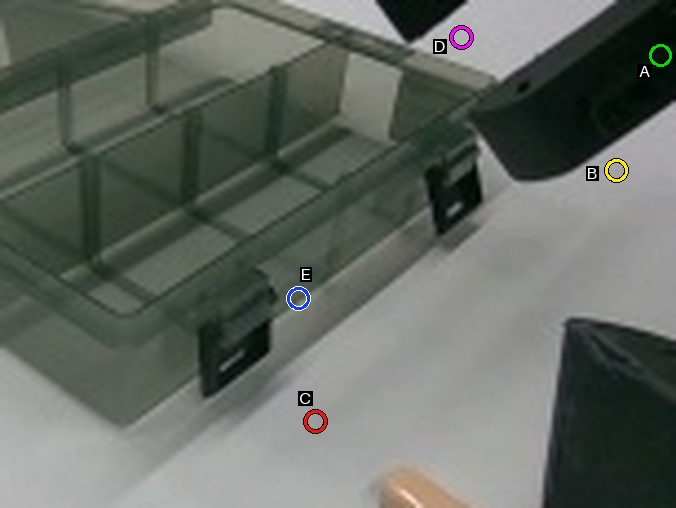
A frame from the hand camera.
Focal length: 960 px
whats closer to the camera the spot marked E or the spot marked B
The spot marked E.
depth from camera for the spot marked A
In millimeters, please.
192mm.
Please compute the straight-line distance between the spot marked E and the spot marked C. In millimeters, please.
49mm.
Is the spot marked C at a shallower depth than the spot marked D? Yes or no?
Yes.
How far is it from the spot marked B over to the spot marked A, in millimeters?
236mm.
